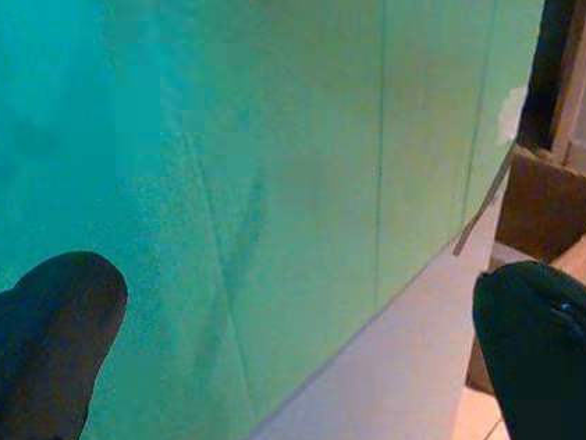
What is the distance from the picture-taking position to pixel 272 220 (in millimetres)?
267

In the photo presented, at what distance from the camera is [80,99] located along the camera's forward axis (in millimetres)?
171

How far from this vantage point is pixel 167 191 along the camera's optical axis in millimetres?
210

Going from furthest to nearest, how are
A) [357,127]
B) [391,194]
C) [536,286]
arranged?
[391,194]
[357,127]
[536,286]

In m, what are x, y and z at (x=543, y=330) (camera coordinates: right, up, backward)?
(0.035, -0.016, -0.082)

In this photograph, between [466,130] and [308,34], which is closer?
[308,34]

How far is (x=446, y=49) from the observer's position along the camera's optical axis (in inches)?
13.70

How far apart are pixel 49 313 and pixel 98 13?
12.1 centimetres

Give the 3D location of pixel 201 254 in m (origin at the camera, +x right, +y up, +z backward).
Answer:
(-0.038, -0.014, -0.235)

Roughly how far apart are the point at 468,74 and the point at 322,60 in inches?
6.51

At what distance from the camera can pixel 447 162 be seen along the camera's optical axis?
0.41 meters

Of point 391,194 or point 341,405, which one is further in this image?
point 341,405

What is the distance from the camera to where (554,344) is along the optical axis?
0.08 metres

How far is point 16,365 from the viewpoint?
0.206 feet

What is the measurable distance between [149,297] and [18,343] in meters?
0.16

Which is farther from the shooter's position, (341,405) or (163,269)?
(341,405)

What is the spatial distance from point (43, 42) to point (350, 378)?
1.054 ft

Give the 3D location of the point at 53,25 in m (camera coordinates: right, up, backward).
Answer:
(-0.067, 0.055, -0.157)

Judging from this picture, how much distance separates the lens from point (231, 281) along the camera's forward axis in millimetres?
257

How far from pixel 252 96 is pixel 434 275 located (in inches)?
11.54

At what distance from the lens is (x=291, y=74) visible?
0.804ft

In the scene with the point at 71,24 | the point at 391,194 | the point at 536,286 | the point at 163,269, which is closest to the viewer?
the point at 536,286

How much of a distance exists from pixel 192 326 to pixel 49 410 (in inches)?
7.20
